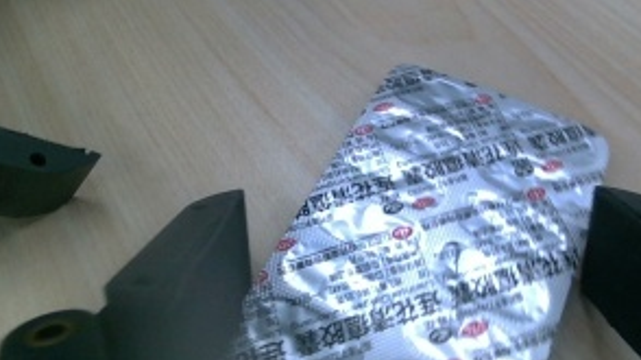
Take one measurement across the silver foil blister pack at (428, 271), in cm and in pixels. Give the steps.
Actual size ~ 5.7 cm
Edge pixels: (293, 226), (560, 315)
Size in pixels = sqrt((560 - 293)**2 + (315 - 226)**2) = 281 px
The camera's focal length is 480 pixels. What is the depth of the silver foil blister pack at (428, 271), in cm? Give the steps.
Distance = focal length * actual size / size in pixels = 480 * 5.7 / 281 = 9.7 cm
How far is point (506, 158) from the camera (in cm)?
10.9
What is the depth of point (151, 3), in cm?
15.3
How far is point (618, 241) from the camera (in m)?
0.08
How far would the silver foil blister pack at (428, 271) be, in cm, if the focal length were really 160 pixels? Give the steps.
Distance = focal length * actual size / size in pixels = 160 * 5.7 / 281 = 3.2 cm
